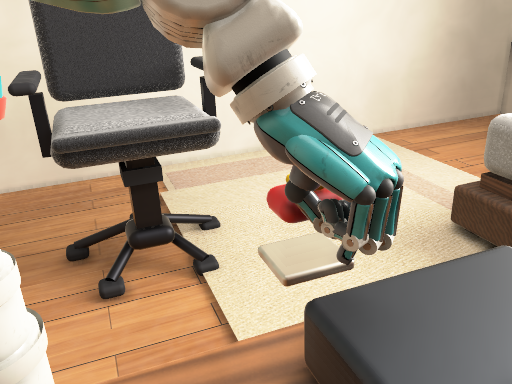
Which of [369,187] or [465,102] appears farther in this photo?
[465,102]

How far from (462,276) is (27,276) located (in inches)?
72.70

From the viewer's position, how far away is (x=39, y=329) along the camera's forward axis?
2.191 feet

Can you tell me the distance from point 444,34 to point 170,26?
3632 mm

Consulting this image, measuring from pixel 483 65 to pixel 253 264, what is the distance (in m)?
2.880

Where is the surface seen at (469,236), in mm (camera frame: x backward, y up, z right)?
(-1886, -184, 882)

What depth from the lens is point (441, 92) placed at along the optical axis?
3.544 metres

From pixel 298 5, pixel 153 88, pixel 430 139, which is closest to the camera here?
pixel 153 88

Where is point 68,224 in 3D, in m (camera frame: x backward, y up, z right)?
(-2.213, -0.157, -0.908)

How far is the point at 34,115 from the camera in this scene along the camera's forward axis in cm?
154.9

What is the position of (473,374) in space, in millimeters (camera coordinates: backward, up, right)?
(-206, -82, 98)

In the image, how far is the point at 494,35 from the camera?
139.45 inches

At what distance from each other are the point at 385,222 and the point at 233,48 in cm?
10.7

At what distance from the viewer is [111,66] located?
1800 millimetres

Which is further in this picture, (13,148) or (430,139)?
(430,139)

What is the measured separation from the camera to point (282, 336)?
309 millimetres

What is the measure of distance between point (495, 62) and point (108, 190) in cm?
311.0

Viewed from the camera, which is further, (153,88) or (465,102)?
(465,102)

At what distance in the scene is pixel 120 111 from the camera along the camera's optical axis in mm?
1699

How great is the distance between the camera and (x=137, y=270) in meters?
1.795

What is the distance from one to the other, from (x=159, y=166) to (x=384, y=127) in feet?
7.455

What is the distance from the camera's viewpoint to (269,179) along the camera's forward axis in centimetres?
259.7

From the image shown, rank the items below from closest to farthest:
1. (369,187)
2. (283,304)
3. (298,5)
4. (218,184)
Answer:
(369,187), (283,304), (218,184), (298,5)
